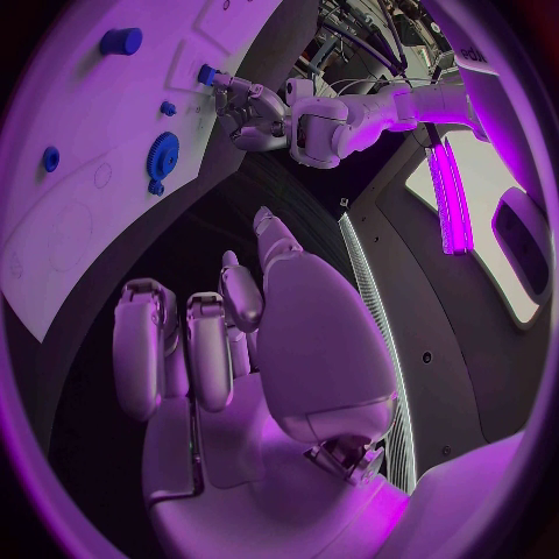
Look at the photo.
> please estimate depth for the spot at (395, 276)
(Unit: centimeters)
Around 154.6 centimeters.
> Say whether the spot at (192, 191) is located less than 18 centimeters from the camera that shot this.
No
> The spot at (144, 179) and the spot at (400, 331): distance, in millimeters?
~1925 millimeters
